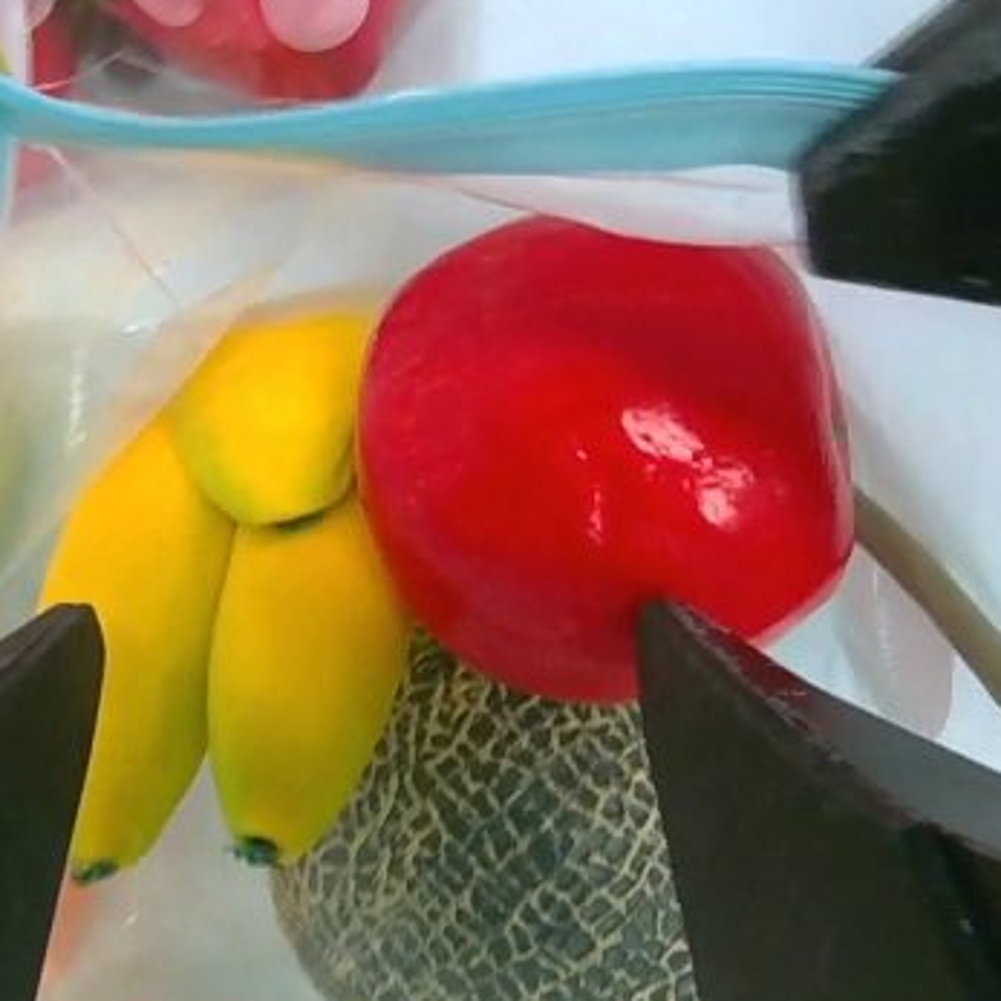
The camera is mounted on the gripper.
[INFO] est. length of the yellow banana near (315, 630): 54 mm.
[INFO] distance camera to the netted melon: 190 mm.
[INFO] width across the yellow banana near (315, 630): 30 mm.
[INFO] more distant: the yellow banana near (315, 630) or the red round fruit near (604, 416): The yellow banana.
